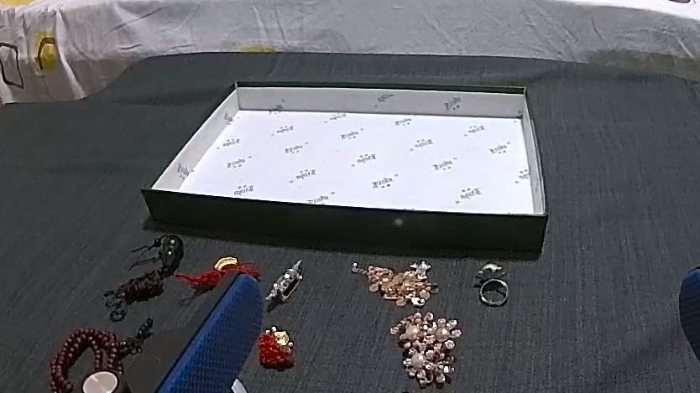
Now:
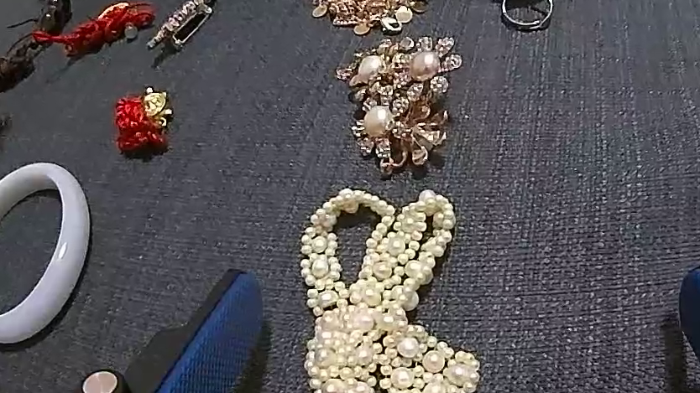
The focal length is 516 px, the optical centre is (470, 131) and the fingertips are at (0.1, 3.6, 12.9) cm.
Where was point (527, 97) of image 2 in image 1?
[493, 346]
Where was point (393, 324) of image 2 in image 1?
out of view
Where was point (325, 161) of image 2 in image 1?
[389, 378]
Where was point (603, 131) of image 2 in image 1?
[532, 363]
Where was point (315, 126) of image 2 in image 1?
[381, 359]
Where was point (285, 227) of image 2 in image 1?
out of view
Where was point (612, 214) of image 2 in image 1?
out of view
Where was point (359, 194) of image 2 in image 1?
out of view
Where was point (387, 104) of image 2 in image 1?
[423, 352]
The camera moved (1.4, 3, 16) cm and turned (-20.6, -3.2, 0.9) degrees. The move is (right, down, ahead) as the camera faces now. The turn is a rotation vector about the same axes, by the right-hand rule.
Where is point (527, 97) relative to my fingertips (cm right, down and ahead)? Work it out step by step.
Match in image 1: (493, 346)
Lens distortion: too large to triangulate
Estimated depth ≈ 16.7 cm
Right of the camera = (x - centre x) · depth / focal length = (527 - 470) · 16.7 / 516 = 1.8 cm
Down from the camera = (y - centre y) · depth / focal length = (97 - 131) · 16.7 / 516 = -1.1 cm
Offset = (right, down, depth) - fingertips = (1.8, -1.1, 16.7) - (0.1, 3.6, 12.9) = (1.7, -4.7, 3.8) cm
If I closed now, would that point be between the fingertips? no
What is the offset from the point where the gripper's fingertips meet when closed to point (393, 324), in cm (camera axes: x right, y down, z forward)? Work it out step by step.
Match in image 1: out of view, so can't triangulate
Estimated depth ≈ 11.4 cm
Right of the camera ≈ -1.8 cm
Down from the camera ≈ 4.5 cm
Offset = (right, down, depth) - fingertips = (-1.8, 4.5, 11.4) - (0.1, 3.6, 12.9) = (-1.9, 0.9, -1.5) cm
If I closed now, would that point be between the fingertips? yes
